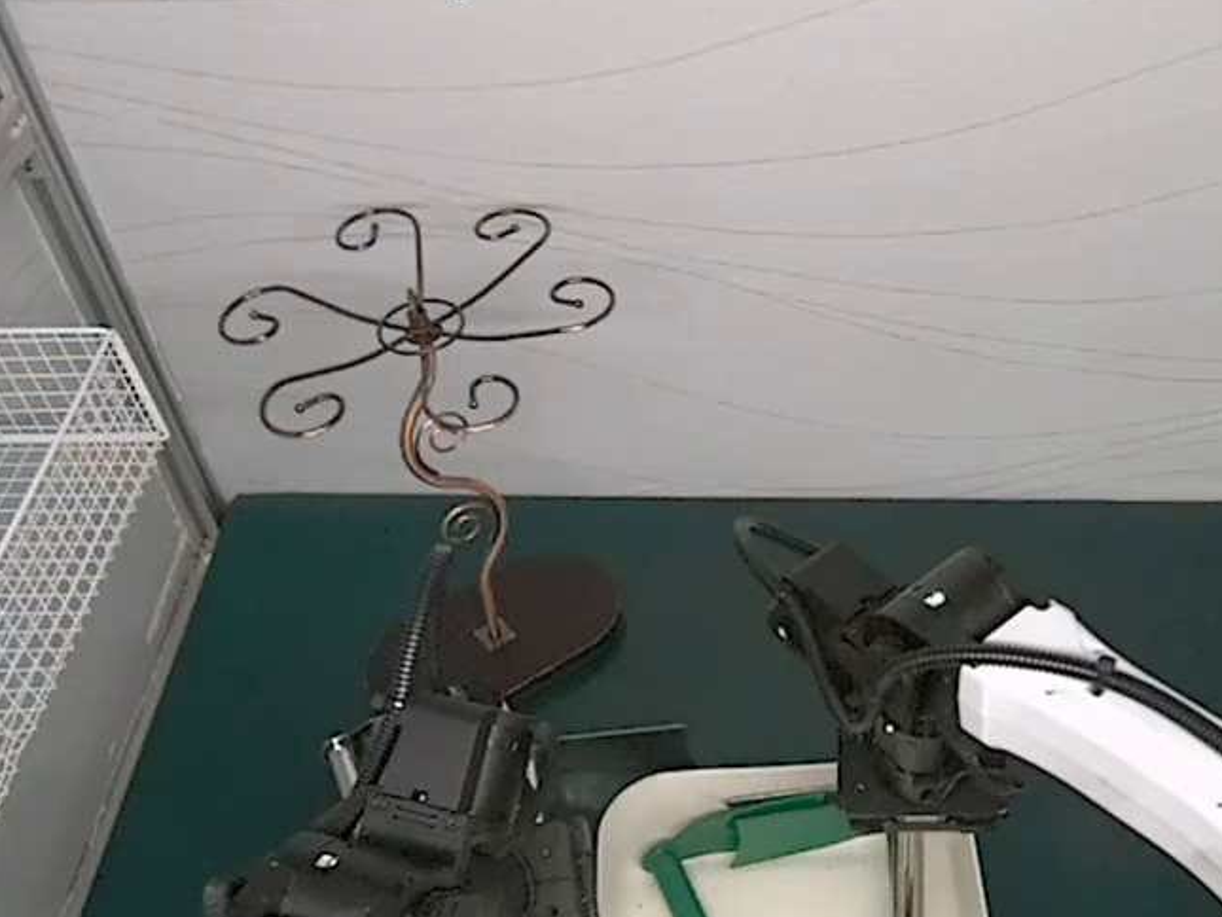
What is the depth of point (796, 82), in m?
0.956
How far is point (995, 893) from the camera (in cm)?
91.0
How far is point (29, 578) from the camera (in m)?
0.687
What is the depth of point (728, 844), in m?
0.989
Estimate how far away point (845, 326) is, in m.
1.148
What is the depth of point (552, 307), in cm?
90.3
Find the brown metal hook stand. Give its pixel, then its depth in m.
(468, 639), 1.119 m
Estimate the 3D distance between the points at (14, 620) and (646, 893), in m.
0.455
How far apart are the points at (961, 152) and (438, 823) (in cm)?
63.7
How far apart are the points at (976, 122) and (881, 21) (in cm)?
10.8
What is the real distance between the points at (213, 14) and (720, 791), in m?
0.621
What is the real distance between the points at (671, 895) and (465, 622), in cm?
30.0
